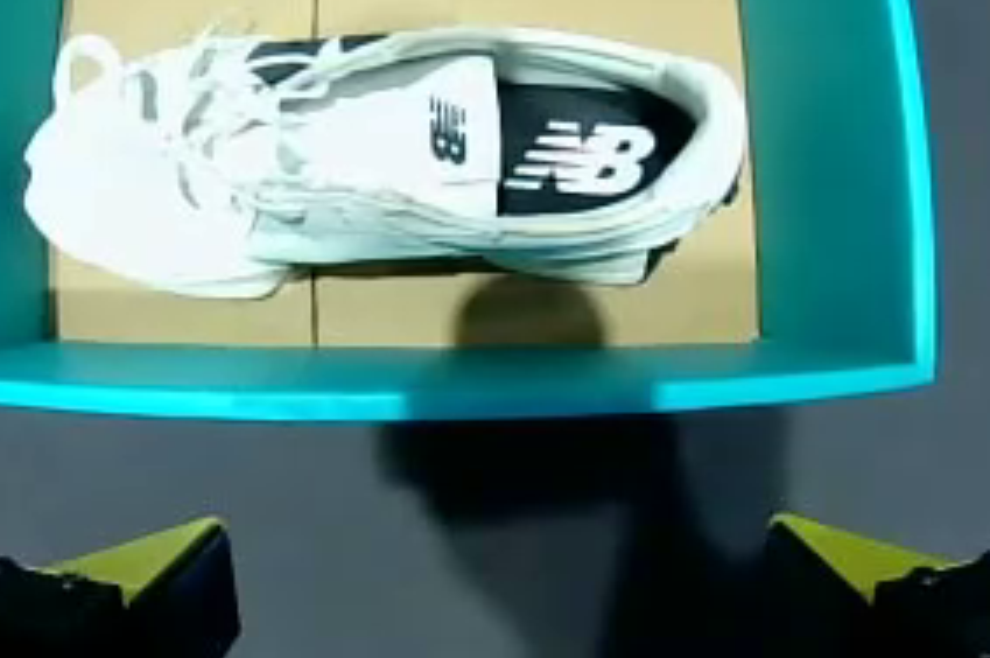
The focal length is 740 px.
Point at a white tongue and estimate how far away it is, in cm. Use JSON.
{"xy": [407, 127], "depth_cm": 24.0}
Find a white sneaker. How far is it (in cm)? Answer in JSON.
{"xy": [215, 162], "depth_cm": 23.8}
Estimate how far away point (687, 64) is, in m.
0.226
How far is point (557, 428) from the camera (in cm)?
34.3
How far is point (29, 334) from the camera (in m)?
0.308
